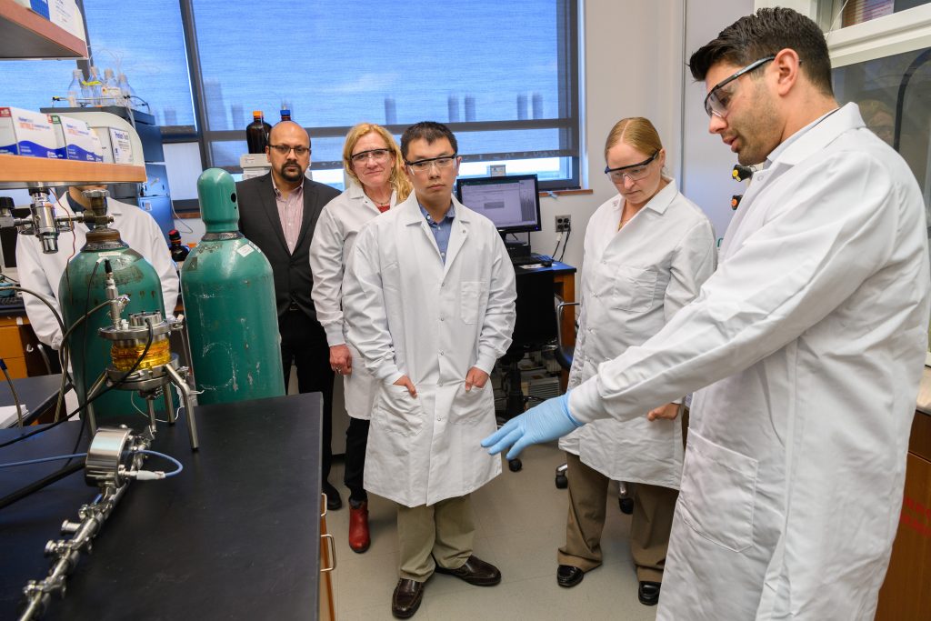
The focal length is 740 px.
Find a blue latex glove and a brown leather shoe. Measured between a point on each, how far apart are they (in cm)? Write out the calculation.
Blue latex glove: at (534, 427), depth ~ 150.0 cm
Brown leather shoe: at (475, 572), depth ~ 229.5 cm
Gap in the image plane ~ 58.2 cm
Depth gap = 229.5 - 150.0 = 79.5 cm
Distance = sqrt(gap in the image plane**2 + depth gap**2) = sqrt(58.2**2 + 79.5**2) = 98.5 cm
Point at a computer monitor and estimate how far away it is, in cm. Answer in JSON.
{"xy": [504, 201], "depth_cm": 363.9}
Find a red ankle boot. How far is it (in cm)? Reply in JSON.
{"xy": [358, 528], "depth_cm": 252.6}
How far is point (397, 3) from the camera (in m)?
3.73
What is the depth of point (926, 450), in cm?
176.5
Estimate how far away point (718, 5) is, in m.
3.23
